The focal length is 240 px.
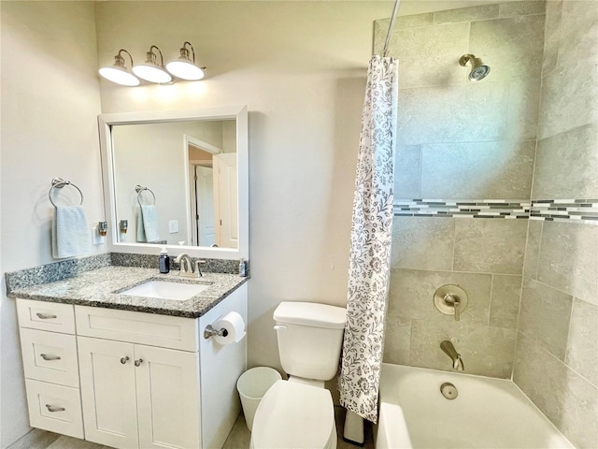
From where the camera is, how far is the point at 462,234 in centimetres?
135

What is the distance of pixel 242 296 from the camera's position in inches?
61.3

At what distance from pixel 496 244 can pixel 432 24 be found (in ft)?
4.07

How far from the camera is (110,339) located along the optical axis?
1176mm

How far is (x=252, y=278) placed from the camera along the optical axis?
1.62 m

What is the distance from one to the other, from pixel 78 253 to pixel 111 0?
1659mm

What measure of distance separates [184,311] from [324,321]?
0.71m

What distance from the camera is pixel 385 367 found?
1454 mm

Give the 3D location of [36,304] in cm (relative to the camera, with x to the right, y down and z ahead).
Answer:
(-133, 41, 124)

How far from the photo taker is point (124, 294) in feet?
4.26

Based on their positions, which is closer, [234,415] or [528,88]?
[528,88]

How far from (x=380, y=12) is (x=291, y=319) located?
1.79 metres

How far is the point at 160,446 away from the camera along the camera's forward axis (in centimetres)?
119

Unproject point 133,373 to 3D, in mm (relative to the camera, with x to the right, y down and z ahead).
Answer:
(-801, 719, 1172)

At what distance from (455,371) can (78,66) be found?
2.97 meters

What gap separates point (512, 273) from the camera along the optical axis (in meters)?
1.32

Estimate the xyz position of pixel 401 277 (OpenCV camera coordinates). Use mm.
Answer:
(605, 312, 1435)

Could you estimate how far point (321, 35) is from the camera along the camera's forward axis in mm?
1422

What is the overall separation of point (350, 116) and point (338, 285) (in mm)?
1022
